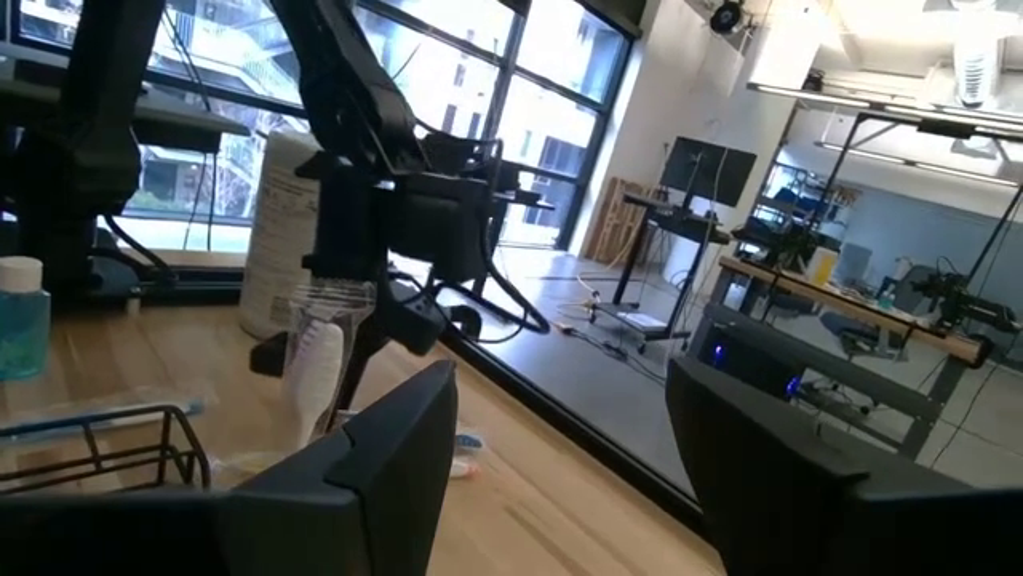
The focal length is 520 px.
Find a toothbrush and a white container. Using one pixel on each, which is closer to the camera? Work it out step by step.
Toothbrush: pixel (314, 370), depth ≈ 33.2 cm
White container: pixel (290, 192), depth ≈ 50.3 cm
Compare the depths: 33.2 < 50.3
Answer: toothbrush
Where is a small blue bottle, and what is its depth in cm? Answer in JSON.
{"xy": [23, 295], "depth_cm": 36.8}
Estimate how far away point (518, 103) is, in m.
4.42
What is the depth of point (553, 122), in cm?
471.0
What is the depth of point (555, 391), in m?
2.56
